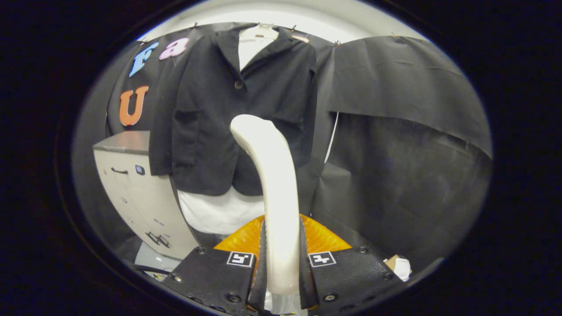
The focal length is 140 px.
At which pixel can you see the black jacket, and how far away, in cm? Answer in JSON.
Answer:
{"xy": [233, 109], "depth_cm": 30.7}

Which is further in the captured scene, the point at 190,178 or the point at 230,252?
the point at 190,178

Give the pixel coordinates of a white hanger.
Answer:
[261, 32]

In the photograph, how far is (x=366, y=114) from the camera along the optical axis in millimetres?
593

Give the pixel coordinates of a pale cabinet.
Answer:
(135, 198)

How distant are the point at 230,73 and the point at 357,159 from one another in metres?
0.800

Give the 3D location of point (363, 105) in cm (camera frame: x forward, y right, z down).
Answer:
(60.7, 41.2, -33.2)

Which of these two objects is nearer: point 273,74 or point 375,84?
point 273,74

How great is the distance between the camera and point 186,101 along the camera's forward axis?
0.247 meters

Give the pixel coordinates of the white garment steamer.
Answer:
(274,184)

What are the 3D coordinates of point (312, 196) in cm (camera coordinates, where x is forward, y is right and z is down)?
(108.6, 21.9, 33.9)

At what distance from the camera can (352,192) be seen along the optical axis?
801 millimetres

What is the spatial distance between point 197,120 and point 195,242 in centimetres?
65.1

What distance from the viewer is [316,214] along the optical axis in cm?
111.1

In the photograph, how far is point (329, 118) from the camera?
0.913m

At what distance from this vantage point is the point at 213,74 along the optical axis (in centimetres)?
25.4

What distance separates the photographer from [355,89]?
0.640 metres

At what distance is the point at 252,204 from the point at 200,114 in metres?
0.318

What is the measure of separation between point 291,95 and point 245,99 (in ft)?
0.431

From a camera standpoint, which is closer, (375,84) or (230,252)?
(230,252)

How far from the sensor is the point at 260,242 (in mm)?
84
